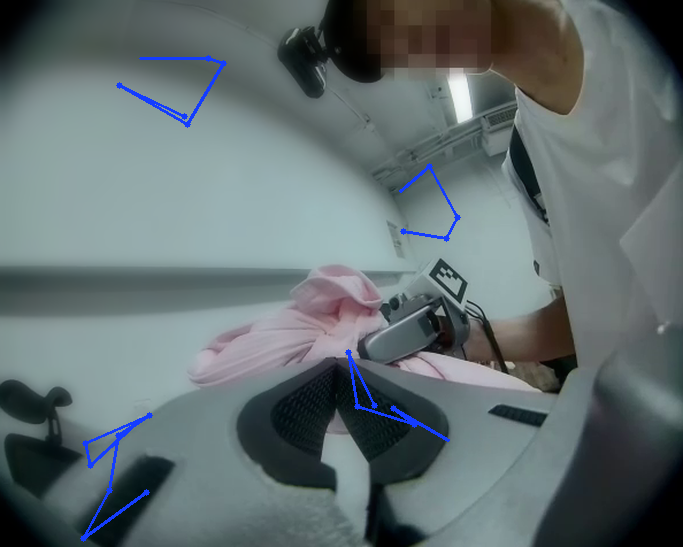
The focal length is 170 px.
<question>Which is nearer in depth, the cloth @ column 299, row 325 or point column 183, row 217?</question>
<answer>The cloth @ column 299, row 325</answer>
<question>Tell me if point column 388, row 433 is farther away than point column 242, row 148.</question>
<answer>No</answer>
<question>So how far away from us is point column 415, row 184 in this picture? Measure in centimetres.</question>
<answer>Roughly 252.6 centimetres</answer>
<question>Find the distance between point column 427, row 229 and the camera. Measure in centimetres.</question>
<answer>Roughly 248.4 centimetres</answer>
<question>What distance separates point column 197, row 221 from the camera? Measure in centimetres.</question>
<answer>Roughly 58.3 centimetres</answer>
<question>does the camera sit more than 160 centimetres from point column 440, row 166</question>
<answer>Yes</answer>
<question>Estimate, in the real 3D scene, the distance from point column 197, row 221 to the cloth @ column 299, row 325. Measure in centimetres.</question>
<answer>Roughly 76.5 centimetres</answer>
